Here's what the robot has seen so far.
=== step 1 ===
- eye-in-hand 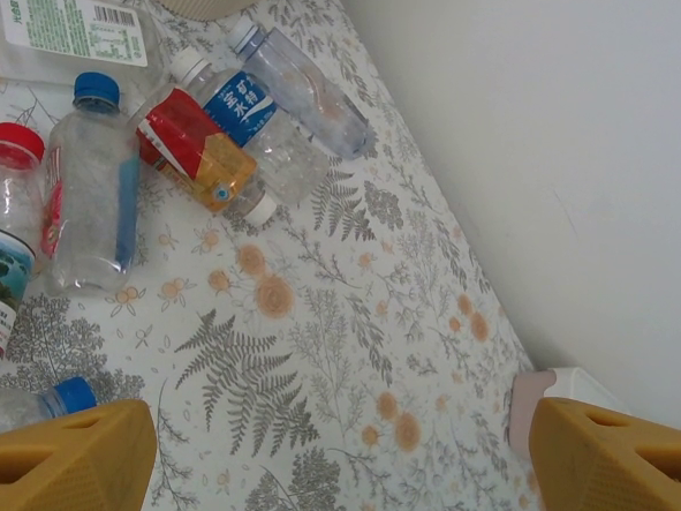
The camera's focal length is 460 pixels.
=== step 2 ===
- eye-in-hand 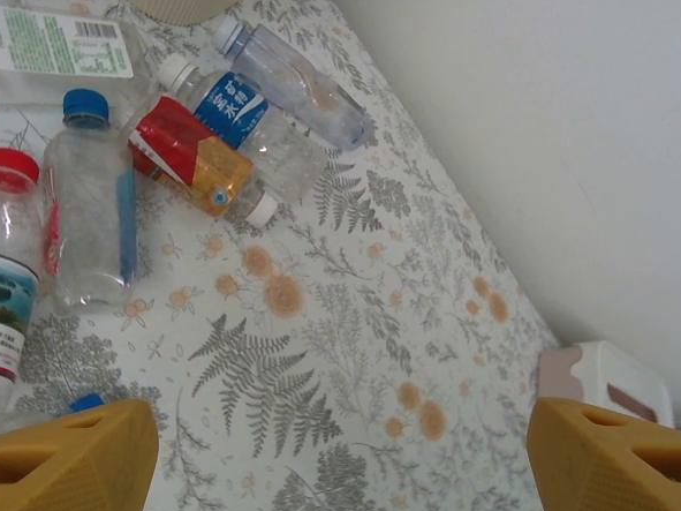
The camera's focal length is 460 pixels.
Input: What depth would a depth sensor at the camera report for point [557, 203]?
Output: approx. 25 inches
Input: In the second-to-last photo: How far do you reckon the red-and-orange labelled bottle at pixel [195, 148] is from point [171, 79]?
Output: approx. 4 inches
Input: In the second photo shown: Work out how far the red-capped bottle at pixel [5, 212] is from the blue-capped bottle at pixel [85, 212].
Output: approx. 2 inches
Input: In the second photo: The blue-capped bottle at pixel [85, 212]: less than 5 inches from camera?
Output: no
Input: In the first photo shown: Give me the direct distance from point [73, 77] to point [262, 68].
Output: approx. 7 inches
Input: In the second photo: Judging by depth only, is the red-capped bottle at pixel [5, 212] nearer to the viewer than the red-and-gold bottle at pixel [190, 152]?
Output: yes
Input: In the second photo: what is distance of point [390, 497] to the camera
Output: approx. 17 inches
